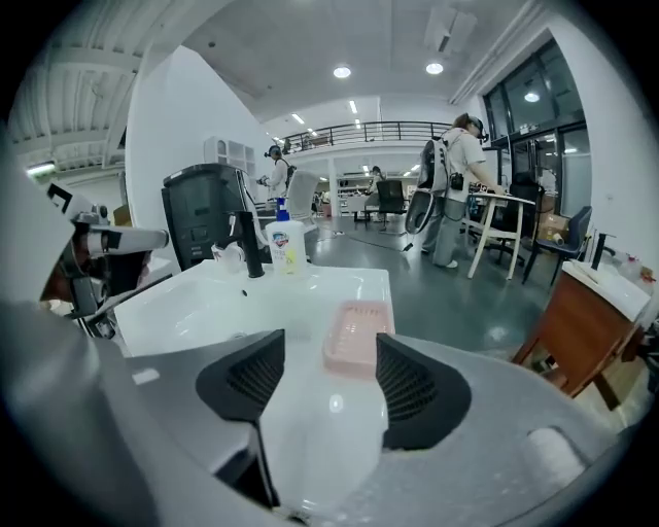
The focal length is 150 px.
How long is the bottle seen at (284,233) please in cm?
15.6
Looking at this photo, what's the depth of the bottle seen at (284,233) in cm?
32.7
